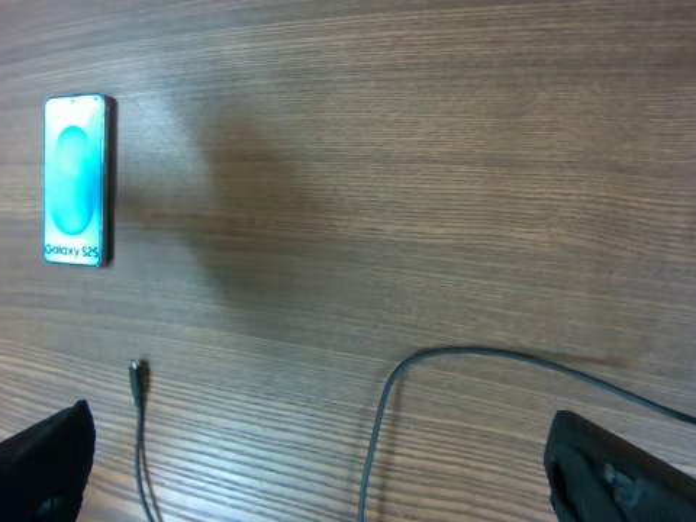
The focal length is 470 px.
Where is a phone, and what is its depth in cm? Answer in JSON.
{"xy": [74, 181], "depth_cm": 40.3}
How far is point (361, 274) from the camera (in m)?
0.33
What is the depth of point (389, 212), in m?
0.32
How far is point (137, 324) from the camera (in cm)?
39.4
